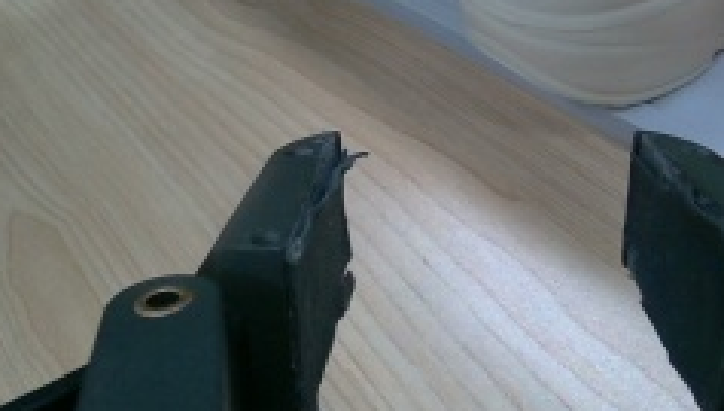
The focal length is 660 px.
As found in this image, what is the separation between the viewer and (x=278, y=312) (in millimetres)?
76

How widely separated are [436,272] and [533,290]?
0.099ft

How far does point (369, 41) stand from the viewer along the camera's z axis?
0.264 metres

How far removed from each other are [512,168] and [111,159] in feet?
0.523

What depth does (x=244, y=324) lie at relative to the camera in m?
0.077

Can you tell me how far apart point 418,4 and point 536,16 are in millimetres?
85

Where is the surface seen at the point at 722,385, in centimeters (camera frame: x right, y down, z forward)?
(4.2, 2.1, 7.5)

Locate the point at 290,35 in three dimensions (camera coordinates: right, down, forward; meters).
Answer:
(-0.030, -0.072, 0.280)

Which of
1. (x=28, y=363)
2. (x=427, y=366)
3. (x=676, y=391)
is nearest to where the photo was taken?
(x=676, y=391)

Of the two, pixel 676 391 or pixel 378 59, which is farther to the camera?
pixel 378 59

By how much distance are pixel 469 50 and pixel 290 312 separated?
18.2 centimetres

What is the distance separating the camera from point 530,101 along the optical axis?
0.224 metres

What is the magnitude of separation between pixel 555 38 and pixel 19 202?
0.711ft

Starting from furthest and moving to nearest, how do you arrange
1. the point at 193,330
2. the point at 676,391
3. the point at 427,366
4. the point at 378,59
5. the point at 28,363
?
the point at 378,59 → the point at 28,363 → the point at 427,366 → the point at 676,391 → the point at 193,330

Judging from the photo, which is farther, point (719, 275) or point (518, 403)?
point (518, 403)

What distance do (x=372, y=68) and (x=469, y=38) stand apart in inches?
2.08

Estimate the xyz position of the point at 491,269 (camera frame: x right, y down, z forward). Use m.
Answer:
(0.039, 0.019, 0.198)

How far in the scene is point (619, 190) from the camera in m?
0.197

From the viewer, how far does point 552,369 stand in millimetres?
178

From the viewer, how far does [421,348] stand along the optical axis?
0.632ft

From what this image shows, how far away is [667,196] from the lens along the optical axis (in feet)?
0.279

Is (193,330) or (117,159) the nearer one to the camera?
(193,330)

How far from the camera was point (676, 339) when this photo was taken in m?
0.086
